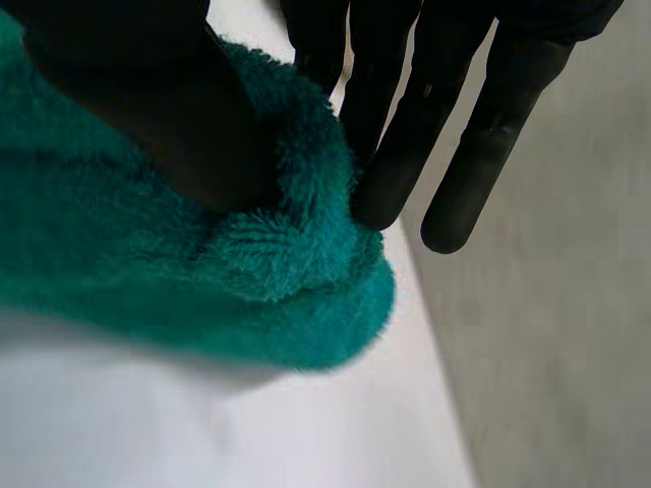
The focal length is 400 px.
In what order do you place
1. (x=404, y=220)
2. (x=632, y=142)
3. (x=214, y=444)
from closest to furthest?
1. (x=214, y=444)
2. (x=632, y=142)
3. (x=404, y=220)

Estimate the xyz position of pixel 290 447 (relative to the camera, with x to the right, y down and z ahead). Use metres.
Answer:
(-0.021, 0.137, 0.263)

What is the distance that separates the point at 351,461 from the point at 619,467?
1.453ft

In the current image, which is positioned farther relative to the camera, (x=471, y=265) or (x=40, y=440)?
(x=471, y=265)

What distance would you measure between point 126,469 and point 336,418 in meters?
0.184

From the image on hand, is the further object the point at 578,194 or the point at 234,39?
the point at 578,194

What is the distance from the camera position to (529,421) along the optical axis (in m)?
0.583

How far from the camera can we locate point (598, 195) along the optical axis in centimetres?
57.0

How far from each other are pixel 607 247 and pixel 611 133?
164mm

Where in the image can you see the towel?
(154,276)

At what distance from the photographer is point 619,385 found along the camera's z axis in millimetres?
536

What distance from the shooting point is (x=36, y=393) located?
150mm

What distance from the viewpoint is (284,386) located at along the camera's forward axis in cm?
27.8

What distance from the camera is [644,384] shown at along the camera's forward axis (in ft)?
1.718

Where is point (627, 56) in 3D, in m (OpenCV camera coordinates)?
(0.438, -0.265, 0.570)

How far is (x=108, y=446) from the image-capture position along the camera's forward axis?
16.6 centimetres

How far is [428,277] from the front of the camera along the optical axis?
0.678 m

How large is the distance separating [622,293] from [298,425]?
508 millimetres
